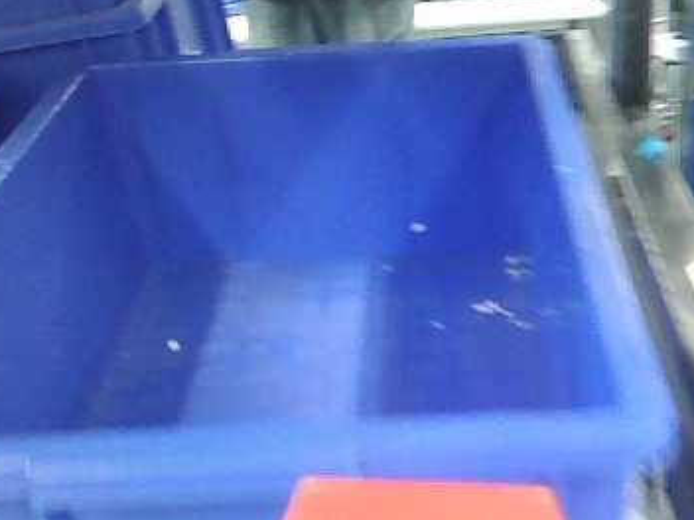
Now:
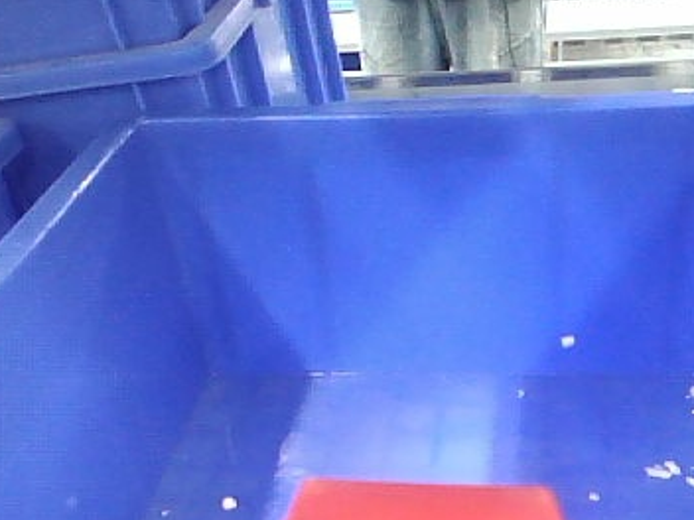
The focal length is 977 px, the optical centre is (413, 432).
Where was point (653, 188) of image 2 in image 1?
[467, 108]
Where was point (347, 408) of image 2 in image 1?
[257, 284]
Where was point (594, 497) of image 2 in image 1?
[437, 325]
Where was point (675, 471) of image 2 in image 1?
[496, 309]
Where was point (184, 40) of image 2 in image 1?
[118, 8]
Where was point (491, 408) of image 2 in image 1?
[364, 278]
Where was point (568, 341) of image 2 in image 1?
[419, 228]
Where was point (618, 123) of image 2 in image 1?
[437, 60]
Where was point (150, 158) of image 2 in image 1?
[99, 95]
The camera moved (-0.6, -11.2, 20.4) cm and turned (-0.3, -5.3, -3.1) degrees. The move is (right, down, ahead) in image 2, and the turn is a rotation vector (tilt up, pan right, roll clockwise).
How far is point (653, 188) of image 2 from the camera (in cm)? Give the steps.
Match in image 1: (467, 108)
Lens distortion: small
Corrected for the turn = (467, 108) rotated by (0.3, 5.3, 3.1) degrees = (576, 105)
Parallax in y = 105 - 188 = -83 px
Pixels from centre = 105 - 432 = -327 px
Depth = (focal length × move down - pixels from centre × move ahead) / parallax = (977 × (-11.2) - (-327) × 20.4) / (-83) = (-10942.4 - (-6670.8)) / (-83) = -4271.6 / (-83) = 51.5 cm
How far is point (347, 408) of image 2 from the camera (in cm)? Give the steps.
Match in image 1: (257, 284)
Lens distortion: small
Corrected for the turn = (257, 284) rotated by (0.3, 5.3, 3.1) degrees = (357, 275)
Parallax in y = 275 - 408 = -133 px
Pixels from centre = 275 - 432 = -157 px
Depth = (focal length × move down - pixels from centre × move ahead) / parallax = (977 × (-11.2) - (-157) × 20.4) / (-133) = (-10942.4 - (-3202.8)) / (-133) = -7739.6 / (-133) = 58.2 cm
